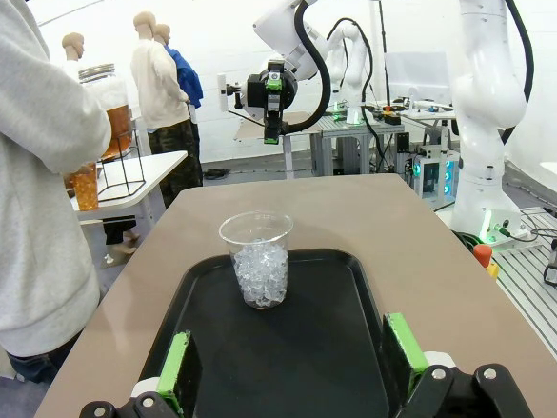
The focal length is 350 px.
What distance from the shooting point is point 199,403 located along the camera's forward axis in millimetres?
304

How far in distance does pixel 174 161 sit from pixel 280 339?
952mm

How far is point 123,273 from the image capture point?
21.63 inches

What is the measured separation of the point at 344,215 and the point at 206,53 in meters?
3.694

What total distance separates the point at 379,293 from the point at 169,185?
2.024 m

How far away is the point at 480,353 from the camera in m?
0.313

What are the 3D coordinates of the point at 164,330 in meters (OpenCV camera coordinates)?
(-0.141, 0.148, 0.390)

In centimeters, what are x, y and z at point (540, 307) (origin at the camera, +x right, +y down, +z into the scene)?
(49.3, 18.1, 49.8)

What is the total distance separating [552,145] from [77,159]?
10.497ft

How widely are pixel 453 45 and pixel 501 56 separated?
3561 millimetres

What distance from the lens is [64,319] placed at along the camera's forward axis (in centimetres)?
45.2

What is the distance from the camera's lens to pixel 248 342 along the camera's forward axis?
0.384 metres

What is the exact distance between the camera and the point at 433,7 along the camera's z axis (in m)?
3.205

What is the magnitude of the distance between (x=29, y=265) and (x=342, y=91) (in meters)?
2.321

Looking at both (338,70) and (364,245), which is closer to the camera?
(364,245)

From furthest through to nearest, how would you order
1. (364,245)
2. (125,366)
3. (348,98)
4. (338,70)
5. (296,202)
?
(338,70)
(348,98)
(296,202)
(364,245)
(125,366)

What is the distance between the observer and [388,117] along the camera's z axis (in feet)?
7.594

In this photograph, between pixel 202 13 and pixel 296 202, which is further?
pixel 202 13

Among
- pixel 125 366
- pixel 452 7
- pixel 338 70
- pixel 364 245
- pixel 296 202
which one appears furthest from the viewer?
pixel 452 7

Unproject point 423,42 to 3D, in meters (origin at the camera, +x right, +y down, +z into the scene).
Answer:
(1.642, -1.920, 3.401)

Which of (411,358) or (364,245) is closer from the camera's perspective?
(411,358)

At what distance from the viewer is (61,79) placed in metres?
0.384

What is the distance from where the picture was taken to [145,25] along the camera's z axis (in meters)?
1.992
